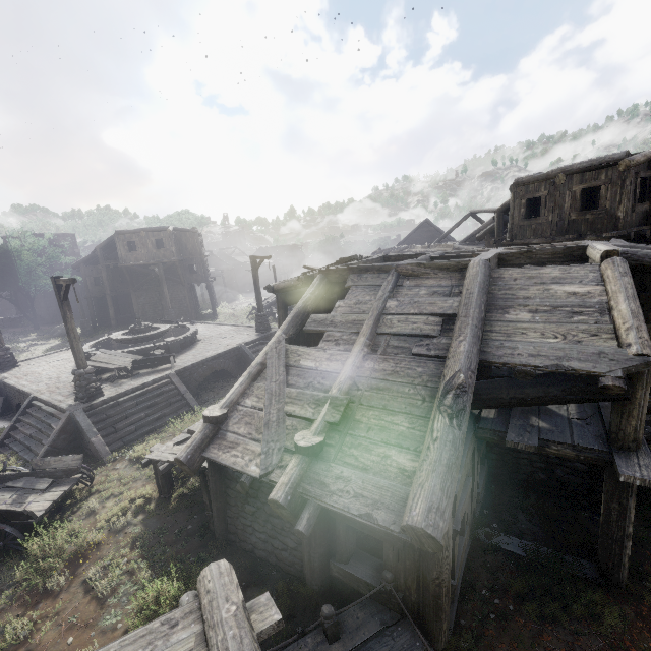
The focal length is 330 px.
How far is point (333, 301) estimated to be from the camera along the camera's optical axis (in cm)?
1036

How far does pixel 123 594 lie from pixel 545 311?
1012 centimetres

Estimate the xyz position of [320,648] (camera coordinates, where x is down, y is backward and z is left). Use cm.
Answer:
(503, -507, 7)

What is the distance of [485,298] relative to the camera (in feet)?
22.3

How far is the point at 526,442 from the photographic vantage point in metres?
5.77

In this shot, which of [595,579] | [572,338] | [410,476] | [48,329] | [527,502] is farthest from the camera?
[48,329]

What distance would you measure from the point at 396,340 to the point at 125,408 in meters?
11.3

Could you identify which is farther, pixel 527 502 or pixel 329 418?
pixel 527 502

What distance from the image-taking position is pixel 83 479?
9.93 metres

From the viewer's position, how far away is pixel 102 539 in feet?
26.3

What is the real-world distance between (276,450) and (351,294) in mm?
4642

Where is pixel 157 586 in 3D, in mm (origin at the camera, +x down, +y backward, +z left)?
(5398, -6734, 3483)

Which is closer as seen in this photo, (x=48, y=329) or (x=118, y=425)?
(x=118, y=425)

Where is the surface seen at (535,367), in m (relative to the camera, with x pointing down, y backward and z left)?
(0.71, -5.46, -3.52)

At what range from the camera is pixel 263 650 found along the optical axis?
5.48 meters

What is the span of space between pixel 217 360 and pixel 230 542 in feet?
33.9

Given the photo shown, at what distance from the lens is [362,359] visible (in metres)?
6.92

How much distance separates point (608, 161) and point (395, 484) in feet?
51.9

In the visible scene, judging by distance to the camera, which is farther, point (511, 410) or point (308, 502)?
point (511, 410)

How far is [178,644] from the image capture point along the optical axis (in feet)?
10.0

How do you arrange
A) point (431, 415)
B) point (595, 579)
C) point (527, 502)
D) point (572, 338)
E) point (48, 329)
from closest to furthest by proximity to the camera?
1. point (431, 415)
2. point (572, 338)
3. point (595, 579)
4. point (527, 502)
5. point (48, 329)

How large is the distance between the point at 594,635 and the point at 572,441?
9.82 feet

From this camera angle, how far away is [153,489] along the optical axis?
31.3 feet
